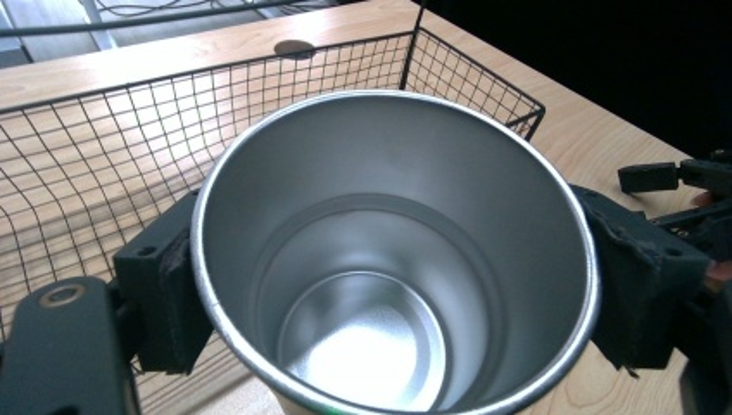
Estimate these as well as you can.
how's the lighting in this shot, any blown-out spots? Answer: Fairly bright on the table, with a blown-out glare on the bottom of the cup and a very dark top right corner.
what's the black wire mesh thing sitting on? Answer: It's sitting on a light wood-grain tabletop.
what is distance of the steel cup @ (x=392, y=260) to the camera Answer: roughly 120 mm
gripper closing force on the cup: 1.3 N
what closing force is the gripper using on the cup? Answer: 1.3 N
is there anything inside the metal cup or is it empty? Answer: looks empty
